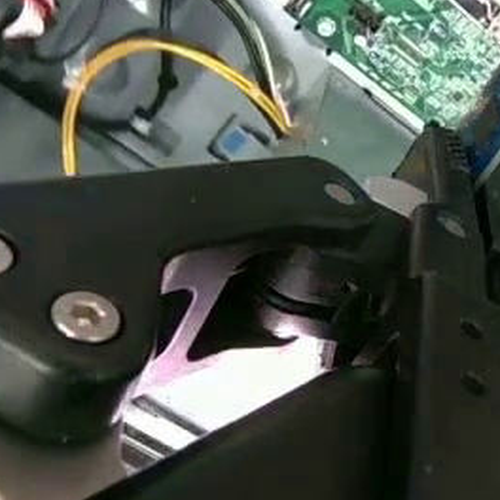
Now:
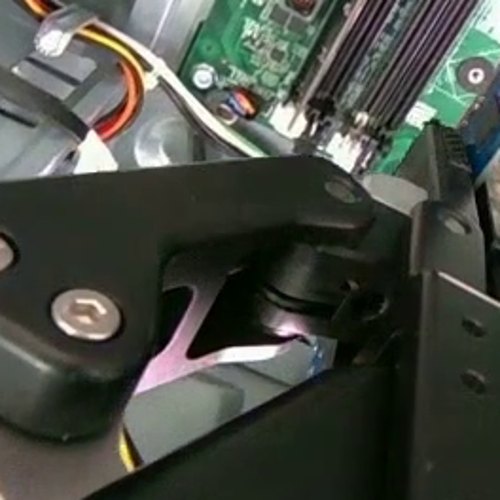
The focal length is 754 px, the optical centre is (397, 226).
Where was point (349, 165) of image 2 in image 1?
[286, 3]
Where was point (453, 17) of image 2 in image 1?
out of view
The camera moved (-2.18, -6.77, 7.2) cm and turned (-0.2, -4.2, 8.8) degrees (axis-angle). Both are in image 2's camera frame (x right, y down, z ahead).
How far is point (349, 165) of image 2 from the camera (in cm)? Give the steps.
Match in image 1: (286, 3)
Lens distortion: small
Without the rotation = (286, 3) rotated by (0.2, 4.2, -8.8) degrees = (309, 18)
Disparity in y = 18 - 165 = -147 px
Pixels from centre = 18 - 226 = -208 px
Depth = (focal length * move down - pixels from centre * move ahead) / disparity = (754 * (-6.77) - (-208) * 7.2) / (-147) = (-5104.58 - (-1497.6)) / (-147) = -3606.98 / (-147) = 24.5 cm
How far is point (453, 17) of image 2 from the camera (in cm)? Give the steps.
Match in image 1: out of view, so can't triangulate
Estimated depth ~ 22.1 cm
